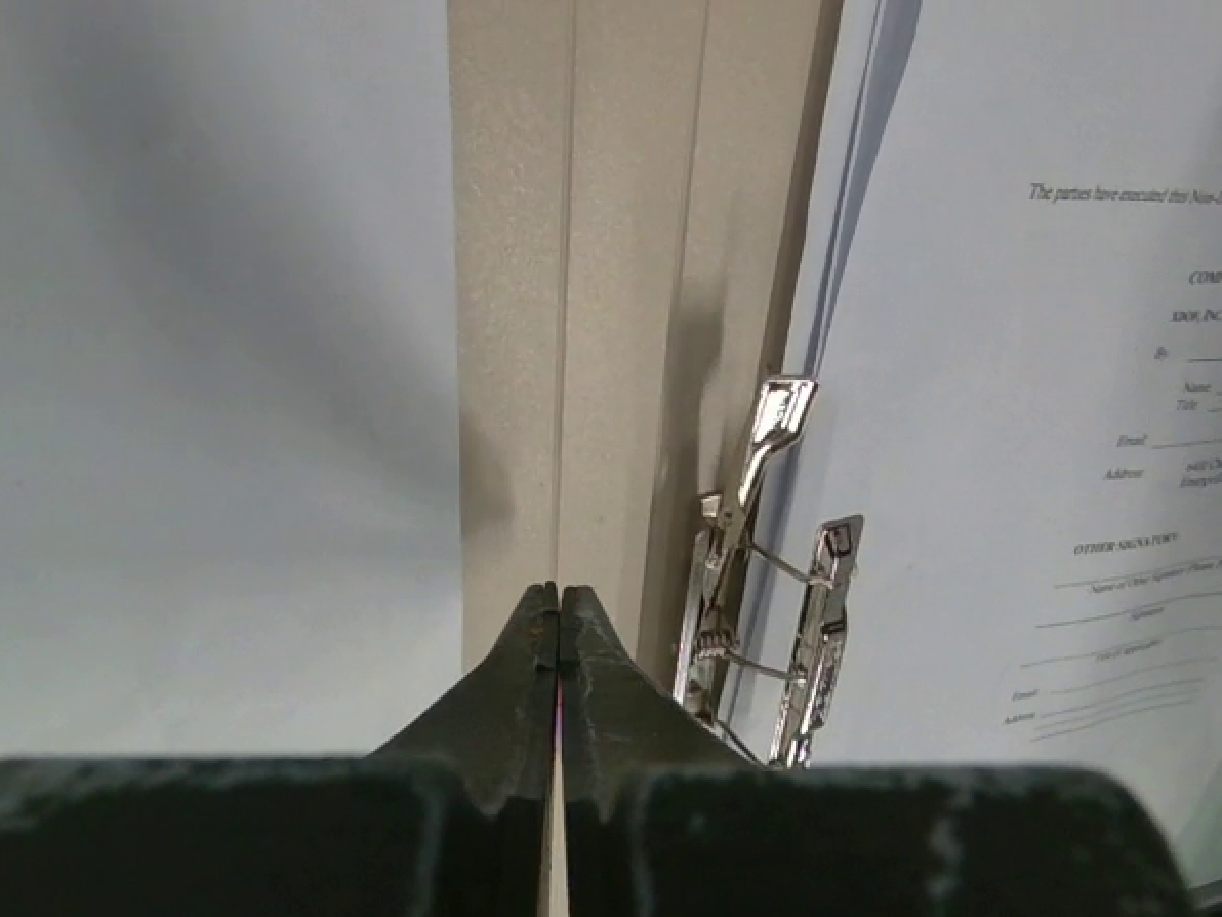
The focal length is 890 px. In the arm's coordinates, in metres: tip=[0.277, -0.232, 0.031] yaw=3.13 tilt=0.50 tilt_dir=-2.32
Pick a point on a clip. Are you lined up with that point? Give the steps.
Clip: pixel (767, 556)
Spot straight below the gripper: (529, 553)
Offset right in the image ≈ 0.050 m
Offset up in the image ≈ -0.009 m
Image right, in the arm's axes = (cos(yaw), sin(yaw)) = (cos(3.13), sin(3.13)) = (-1.000, 0.012)
Image up, in the arm's axes = (-sin(yaw), cos(yaw)) = (-0.012, -1.000)
Move = offset right · image right + offset up · image up = 0.050 · (-1.000, 0.012) + (-0.009) · (-0.012, -1.000) = (-0.050, 0.010) m
New position = tip + move = (0.277, -0.232) + (-0.050, 0.010) = (0.227, -0.222) m
Distance to move = √((-0.050)² + 0.010²) = 0.051 m
Lined up (within 0.02 m)? 0.051 ≥ 0.02, so no
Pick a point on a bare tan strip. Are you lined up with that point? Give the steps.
Bare tan strip: pixel (515, 308)
Spot straight below the gripper: (529, 553)
Offset right in the image ≈ -0.002 m
Offset up in the image ≈ 0.047 m
Image right, in the arm's axes = (cos(yaw), sin(yaw)) = (cos(3.13), sin(3.13)) = (-1.000, 0.012)
Image up, in the arm's axes = (-sin(yaw), cos(yaw)) = (-0.012, -1.000)
Move = offset right · image right + offset up · image up = -0.002 · (-1.000, 0.012) + 0.047 · (-0.012, -1.000) = (0.001, -0.047) m
New position = tip + move = (0.277, -0.232) + (0.001, -0.047) = (0.278, -0.279) m
Distance to move = √(0.001² + (-0.047)²) = 0.047 m
Lined up (within 0.02 m)? 0.047 ≥ 0.02, so no
